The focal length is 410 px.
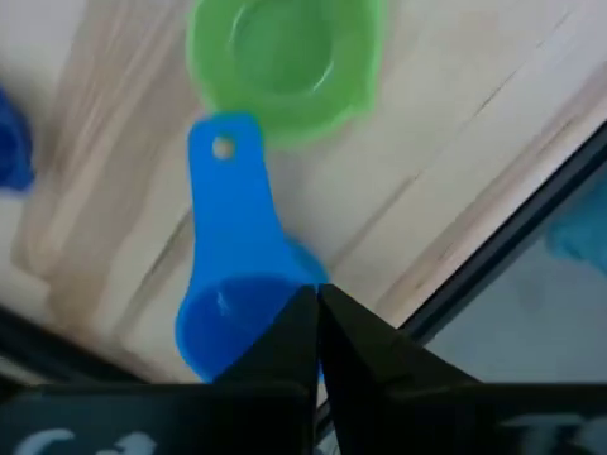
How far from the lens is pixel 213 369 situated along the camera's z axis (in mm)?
206

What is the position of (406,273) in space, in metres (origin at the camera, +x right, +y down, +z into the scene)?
(0.058, 0.026, 0.238)

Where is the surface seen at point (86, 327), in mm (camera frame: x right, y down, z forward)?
(-139, 64, 251)

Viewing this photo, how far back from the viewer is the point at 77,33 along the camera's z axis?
0.599ft

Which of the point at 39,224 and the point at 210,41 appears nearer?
the point at 210,41

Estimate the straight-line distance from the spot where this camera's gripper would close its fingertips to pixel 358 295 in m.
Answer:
0.138

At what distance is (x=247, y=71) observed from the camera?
191mm

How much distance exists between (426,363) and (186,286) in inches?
7.69

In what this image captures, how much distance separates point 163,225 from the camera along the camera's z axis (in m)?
0.223

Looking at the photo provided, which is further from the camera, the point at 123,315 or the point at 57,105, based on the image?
the point at 123,315

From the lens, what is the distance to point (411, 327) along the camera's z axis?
0.831 feet

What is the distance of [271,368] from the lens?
2.44 inches

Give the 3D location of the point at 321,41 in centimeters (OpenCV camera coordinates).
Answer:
(0.8, -8.5, 18.7)

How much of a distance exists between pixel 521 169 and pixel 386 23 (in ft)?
0.330

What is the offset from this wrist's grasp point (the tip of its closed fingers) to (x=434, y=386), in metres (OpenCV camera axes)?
(0.015, 0.002, -0.052)

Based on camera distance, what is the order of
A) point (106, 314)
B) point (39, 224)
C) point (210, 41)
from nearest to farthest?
1. point (210, 41)
2. point (39, 224)
3. point (106, 314)

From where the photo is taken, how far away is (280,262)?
177 millimetres

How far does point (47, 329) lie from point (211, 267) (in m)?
0.152

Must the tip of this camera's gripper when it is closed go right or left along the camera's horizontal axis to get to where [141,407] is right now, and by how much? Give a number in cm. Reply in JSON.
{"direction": "left", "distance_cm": 1.7}

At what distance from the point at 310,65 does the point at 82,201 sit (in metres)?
0.141

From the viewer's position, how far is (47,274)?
0.771 feet

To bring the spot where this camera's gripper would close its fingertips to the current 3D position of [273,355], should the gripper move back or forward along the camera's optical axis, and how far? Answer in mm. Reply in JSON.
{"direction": "back", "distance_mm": 44}

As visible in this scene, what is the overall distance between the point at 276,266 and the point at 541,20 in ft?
0.522

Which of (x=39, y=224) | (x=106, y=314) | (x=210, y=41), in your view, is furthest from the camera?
(x=106, y=314)

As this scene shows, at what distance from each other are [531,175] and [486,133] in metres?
0.034

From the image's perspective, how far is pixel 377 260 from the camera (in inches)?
9.22

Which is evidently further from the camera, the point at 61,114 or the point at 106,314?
the point at 106,314
